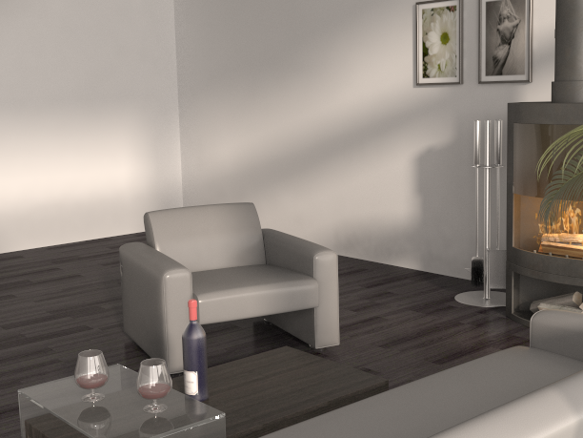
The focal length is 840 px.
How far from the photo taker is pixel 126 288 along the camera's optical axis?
4.54 meters

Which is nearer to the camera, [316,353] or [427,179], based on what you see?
[316,353]

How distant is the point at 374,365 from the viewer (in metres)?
4.18

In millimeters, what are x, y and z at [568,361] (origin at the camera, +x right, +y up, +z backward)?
(944, -484, -2915)

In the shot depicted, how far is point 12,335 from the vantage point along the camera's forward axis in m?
4.83

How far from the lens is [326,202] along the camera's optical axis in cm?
693

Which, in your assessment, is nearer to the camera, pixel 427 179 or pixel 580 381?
pixel 580 381

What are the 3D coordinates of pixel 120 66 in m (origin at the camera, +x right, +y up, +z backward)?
(-1.62, 1.44, -7.93)

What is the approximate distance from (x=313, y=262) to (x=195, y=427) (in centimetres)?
177

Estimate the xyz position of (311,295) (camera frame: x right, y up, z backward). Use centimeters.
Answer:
(10, -38, -422)

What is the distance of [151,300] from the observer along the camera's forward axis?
13.4 feet

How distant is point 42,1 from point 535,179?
479 centimetres

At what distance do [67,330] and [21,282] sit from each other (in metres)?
1.45

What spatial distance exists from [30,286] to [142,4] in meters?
3.25

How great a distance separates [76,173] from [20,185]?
0.55 meters

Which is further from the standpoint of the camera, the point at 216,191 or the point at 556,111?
the point at 216,191

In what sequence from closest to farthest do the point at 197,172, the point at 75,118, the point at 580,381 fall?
the point at 580,381, the point at 75,118, the point at 197,172

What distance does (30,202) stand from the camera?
7475 millimetres

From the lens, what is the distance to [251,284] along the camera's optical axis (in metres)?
4.12

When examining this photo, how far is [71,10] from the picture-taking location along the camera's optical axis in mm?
7551

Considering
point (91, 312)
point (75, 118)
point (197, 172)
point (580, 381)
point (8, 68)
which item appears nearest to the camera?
point (580, 381)

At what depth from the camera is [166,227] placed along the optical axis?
459cm

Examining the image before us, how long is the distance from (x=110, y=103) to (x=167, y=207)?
1202 millimetres
